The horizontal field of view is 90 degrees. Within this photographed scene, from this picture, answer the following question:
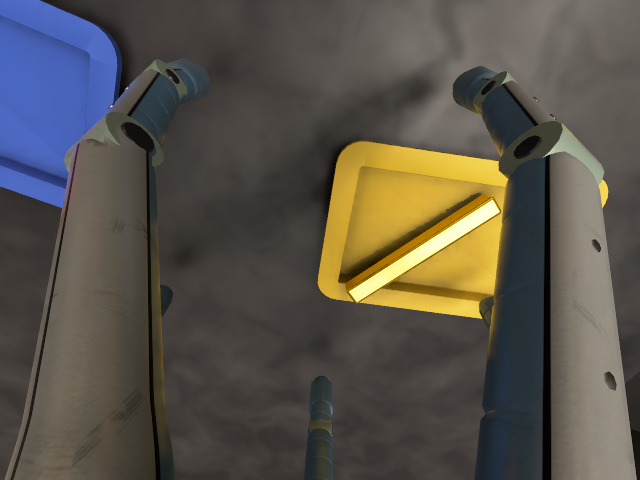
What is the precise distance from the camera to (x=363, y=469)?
31.5 cm

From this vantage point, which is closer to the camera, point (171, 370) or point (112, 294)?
point (112, 294)

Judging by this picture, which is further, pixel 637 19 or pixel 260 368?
pixel 260 368

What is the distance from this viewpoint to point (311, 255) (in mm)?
213

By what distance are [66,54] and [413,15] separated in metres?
0.176

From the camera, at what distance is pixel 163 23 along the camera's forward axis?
159 millimetres

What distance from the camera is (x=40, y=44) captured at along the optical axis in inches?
6.35

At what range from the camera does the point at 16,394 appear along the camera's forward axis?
28.1 cm

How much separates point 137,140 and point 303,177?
0.418 feet

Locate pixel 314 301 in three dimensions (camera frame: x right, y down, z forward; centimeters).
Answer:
(-0.4, 4.4, 22.9)

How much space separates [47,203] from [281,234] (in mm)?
149

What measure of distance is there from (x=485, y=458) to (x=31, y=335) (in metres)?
0.329

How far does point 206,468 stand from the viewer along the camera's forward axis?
0.321 metres

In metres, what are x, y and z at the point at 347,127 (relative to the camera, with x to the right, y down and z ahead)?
(0.015, -0.063, 0.177)

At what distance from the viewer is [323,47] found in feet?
0.529

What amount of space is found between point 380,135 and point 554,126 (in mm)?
121

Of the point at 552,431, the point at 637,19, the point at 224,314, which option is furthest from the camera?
the point at 224,314

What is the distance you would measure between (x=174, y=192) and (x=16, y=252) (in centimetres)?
12.6

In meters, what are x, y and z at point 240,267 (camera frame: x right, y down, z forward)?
(-0.055, 0.019, 0.218)

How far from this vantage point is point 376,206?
0.194 metres

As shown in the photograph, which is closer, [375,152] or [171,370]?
[375,152]

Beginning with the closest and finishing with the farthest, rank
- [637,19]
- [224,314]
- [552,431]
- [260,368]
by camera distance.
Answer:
[552,431]
[637,19]
[224,314]
[260,368]

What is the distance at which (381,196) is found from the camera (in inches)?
7.51
